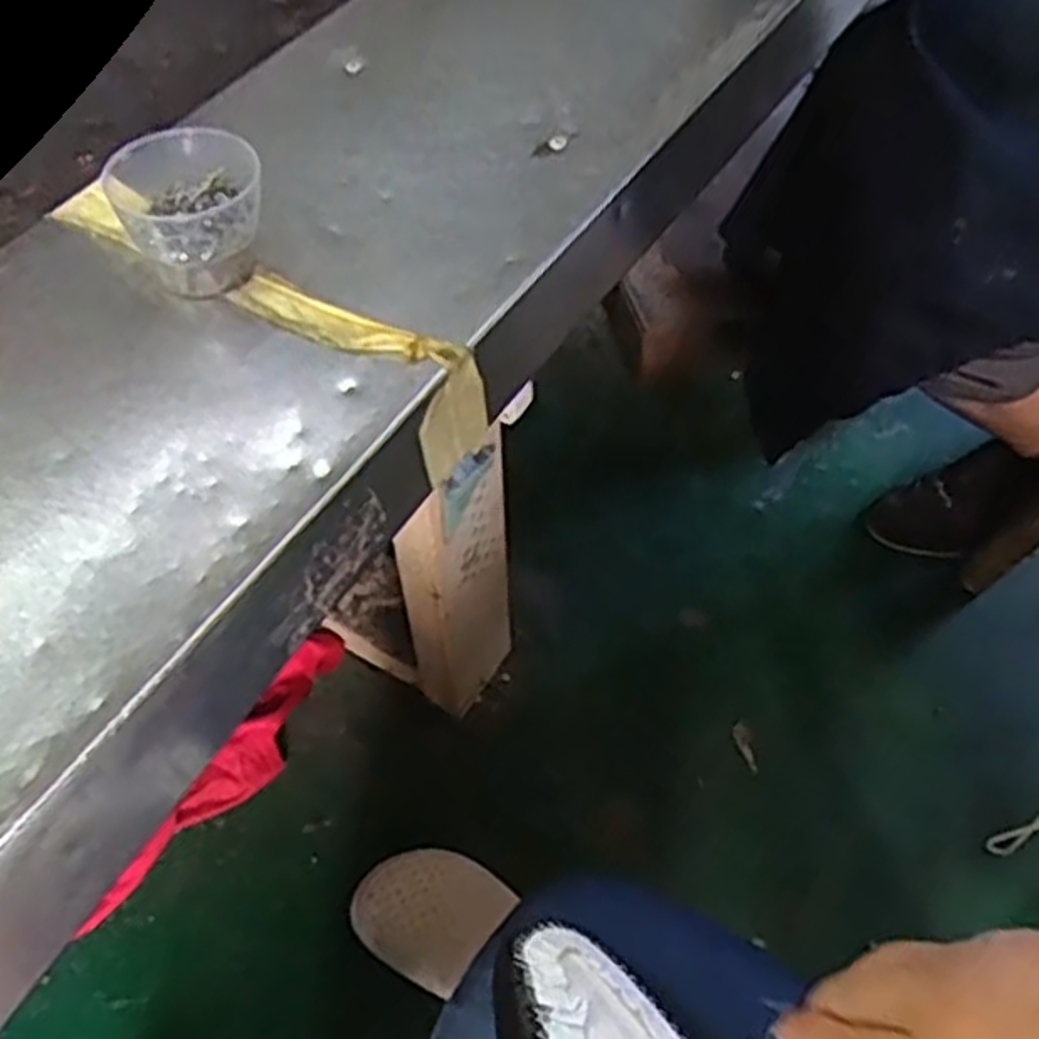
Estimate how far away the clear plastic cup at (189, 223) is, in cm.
46.0
